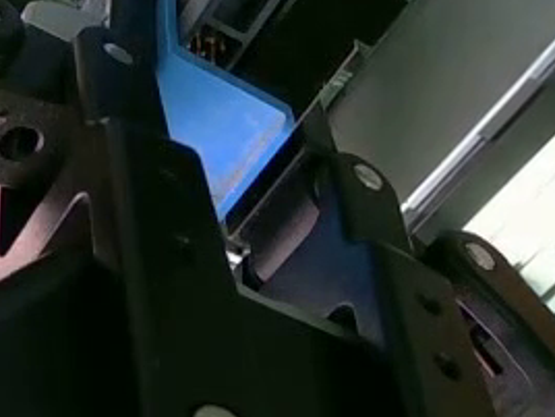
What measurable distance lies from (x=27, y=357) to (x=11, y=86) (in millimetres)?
43

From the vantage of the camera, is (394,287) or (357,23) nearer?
(394,287)

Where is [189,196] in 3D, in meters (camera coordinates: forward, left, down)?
(0.091, 0.010, -0.001)

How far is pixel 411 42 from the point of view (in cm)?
46.7

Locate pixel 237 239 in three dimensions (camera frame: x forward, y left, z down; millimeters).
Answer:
(136, 7, 5)

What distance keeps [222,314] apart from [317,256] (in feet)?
0.144

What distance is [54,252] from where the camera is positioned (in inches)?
3.36

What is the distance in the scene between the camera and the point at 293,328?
0.306 ft

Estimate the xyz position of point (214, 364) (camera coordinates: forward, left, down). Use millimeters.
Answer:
(74, 6, 13)

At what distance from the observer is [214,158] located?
0.135m

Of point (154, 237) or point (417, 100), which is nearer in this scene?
point (154, 237)

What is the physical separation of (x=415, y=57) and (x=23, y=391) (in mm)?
409

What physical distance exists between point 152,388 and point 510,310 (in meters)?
0.067

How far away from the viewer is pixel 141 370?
2.68 inches

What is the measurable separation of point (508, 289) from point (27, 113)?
7.2 centimetres

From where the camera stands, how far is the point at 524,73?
1.127 ft

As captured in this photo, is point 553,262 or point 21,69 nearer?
point 21,69

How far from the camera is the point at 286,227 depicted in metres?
0.133

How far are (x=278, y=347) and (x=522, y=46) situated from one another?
0.298 meters

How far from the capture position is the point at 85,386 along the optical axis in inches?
2.84

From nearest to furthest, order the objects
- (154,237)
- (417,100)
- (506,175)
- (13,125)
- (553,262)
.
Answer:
(154,237)
(13,125)
(506,175)
(417,100)
(553,262)

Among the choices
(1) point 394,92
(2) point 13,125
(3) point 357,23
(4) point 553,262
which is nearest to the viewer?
(2) point 13,125

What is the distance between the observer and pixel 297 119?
14.1 centimetres
